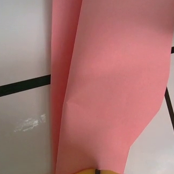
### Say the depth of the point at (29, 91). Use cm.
8.8 cm

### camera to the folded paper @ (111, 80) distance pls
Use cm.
10.5 cm

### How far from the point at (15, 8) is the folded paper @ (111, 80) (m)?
0.053 m

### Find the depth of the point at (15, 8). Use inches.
3.6 in

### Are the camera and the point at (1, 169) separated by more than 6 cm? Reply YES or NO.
YES

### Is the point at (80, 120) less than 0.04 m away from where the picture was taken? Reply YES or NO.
NO

